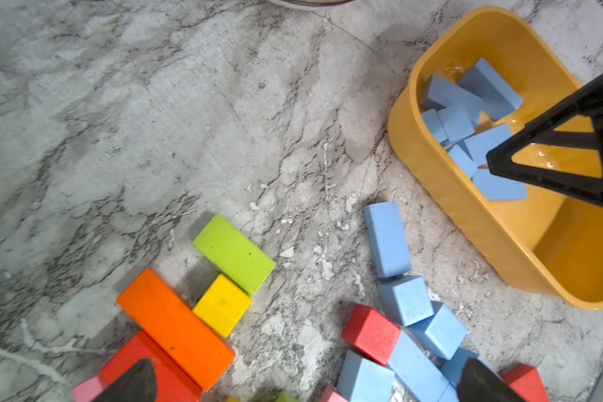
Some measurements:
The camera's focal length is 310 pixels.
**To set a sponge in the opposite half of the image from the part of the yellow tray located at (563, 248), should the robot put it in the left or right half?**
left

**Which side edge of the image is the yellow tray located at (563, 248) not close to, left or right?**
left

